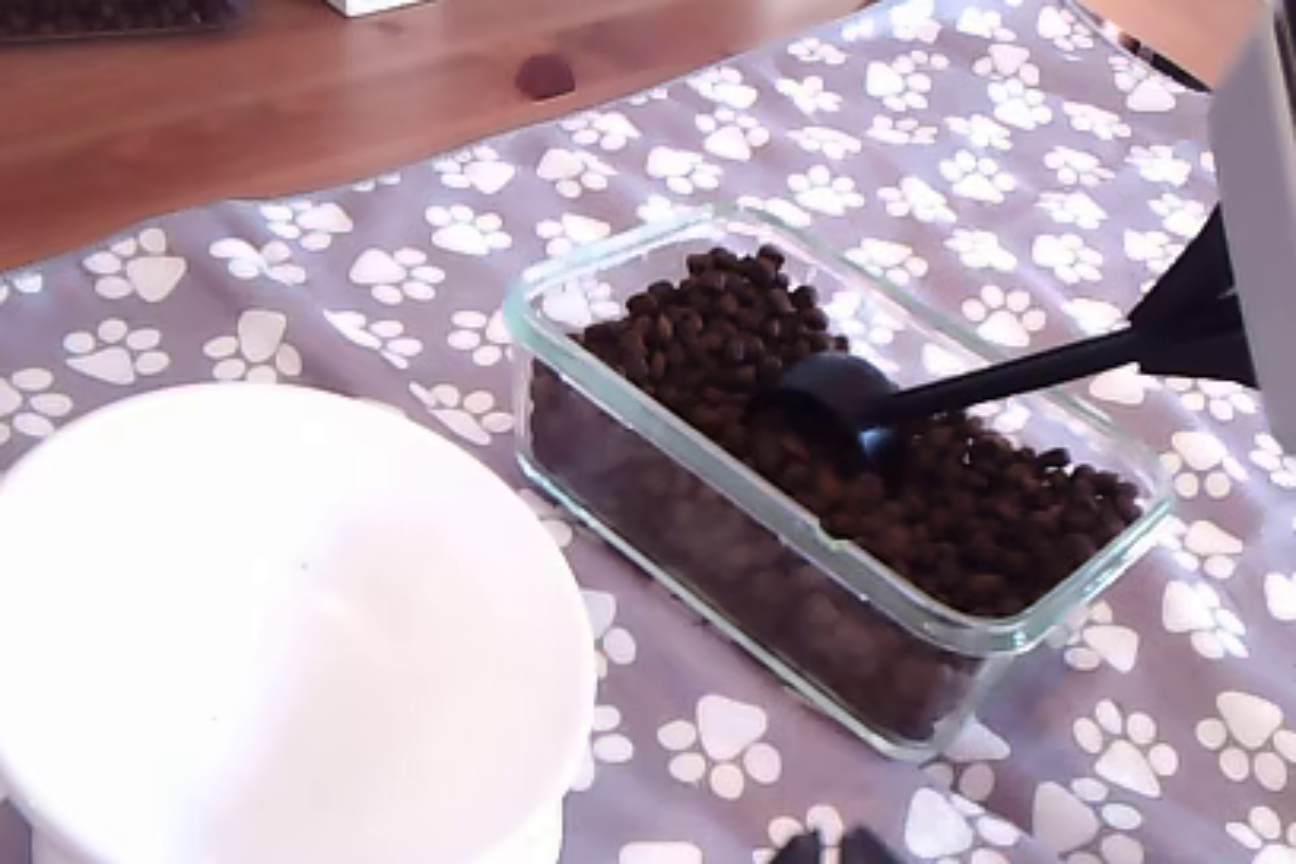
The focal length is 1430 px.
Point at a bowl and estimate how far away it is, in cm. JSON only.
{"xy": [274, 655], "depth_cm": 33.5}
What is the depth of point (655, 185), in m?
0.591
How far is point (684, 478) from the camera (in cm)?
39.3
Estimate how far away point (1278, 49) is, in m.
0.202
